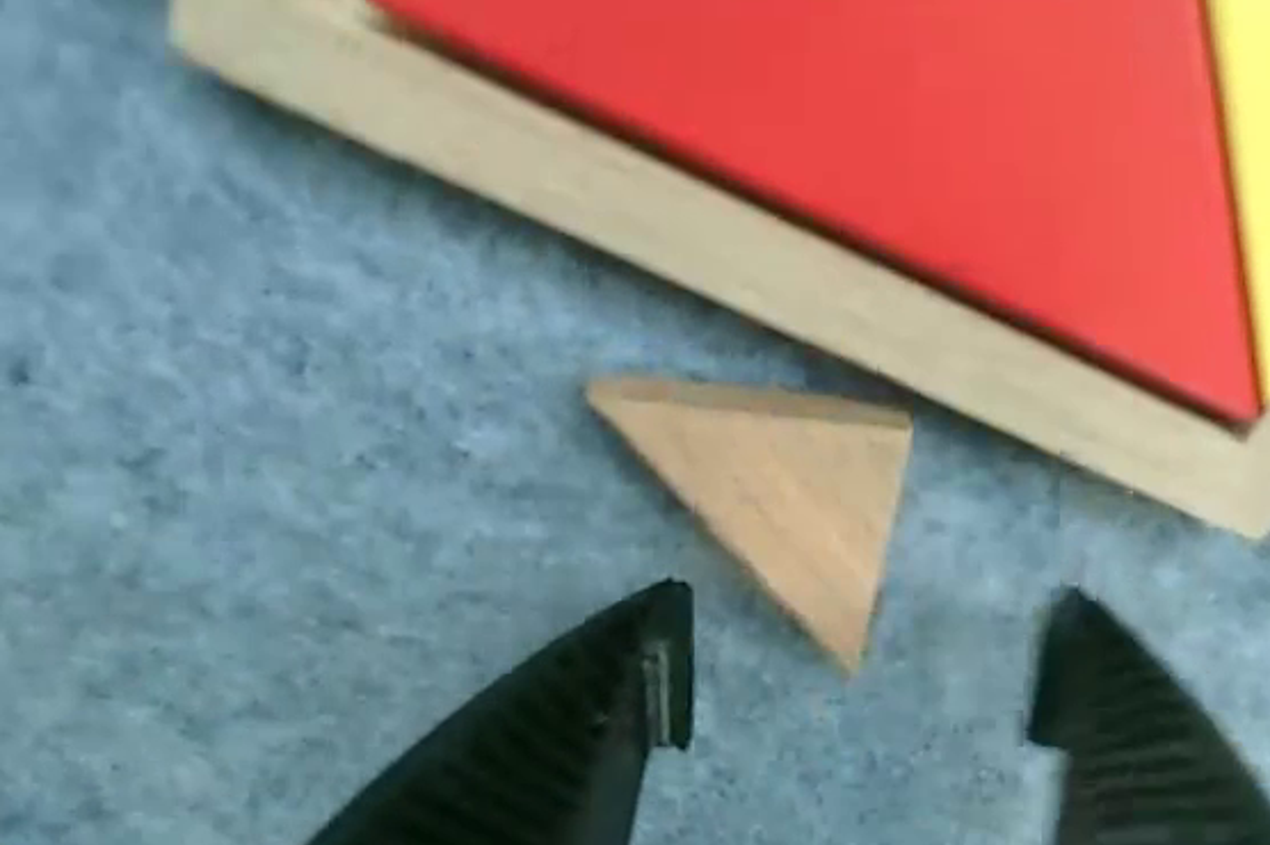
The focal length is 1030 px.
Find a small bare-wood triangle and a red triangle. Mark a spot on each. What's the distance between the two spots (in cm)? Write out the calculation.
Small bare-wood triangle: pixel (777, 473), depth ~ 10.9 cm
Red triangle: pixel (869, 76), depth ~ 9.1 cm
Gap in the image plane ~ 3.7 cm
Depth gap = 10.9 - 9.1 = 1.8 cm
Straight-line distance = sqrt(gap in the image plane**2 + depth gap**2) = sqrt(3.7**2 + 1.8**2) = 4.1 cm
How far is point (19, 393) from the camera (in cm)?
11.5
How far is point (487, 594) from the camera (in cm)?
12.7
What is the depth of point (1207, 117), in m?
0.092
